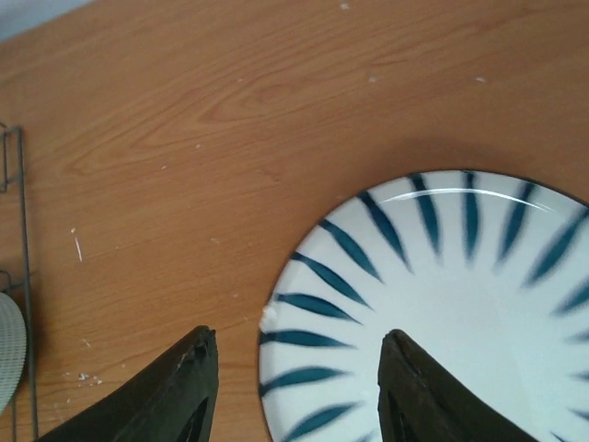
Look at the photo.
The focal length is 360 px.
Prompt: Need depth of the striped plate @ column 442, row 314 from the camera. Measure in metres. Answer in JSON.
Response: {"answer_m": 0.187}

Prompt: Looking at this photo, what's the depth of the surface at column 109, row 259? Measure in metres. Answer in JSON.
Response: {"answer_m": 0.304}

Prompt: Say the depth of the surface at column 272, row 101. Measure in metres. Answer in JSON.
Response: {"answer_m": 0.299}

